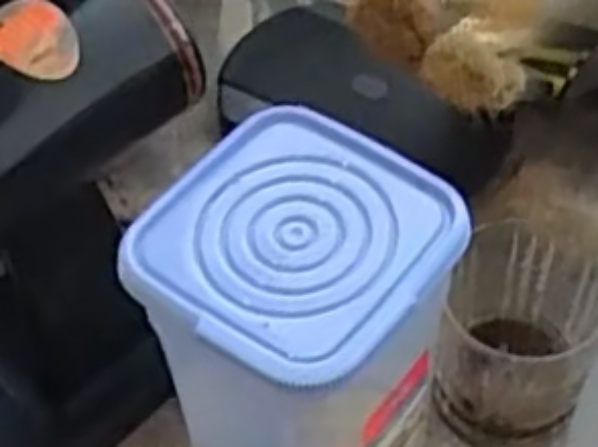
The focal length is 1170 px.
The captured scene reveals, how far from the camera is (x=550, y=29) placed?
1.945 ft

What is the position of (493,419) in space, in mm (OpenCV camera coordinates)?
(95, 96, 570)

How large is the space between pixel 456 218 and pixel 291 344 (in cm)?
7.9

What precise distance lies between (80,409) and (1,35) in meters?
0.210

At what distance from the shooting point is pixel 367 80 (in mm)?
707

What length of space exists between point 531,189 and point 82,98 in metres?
0.302

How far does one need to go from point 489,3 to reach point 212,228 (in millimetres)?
218

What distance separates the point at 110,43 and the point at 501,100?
6.91 inches

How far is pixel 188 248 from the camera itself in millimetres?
437

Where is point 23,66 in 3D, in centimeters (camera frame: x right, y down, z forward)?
(-10.7, -6.2, 46.8)

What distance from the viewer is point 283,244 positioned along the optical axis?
43.7cm

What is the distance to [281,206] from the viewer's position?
1.456 feet

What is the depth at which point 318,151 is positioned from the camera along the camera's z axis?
0.455 meters

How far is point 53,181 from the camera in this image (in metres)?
0.502

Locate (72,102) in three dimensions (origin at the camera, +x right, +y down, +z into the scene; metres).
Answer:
(-0.094, -0.051, 0.499)

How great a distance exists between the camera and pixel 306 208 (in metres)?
0.443

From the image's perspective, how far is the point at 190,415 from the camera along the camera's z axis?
52.8 centimetres
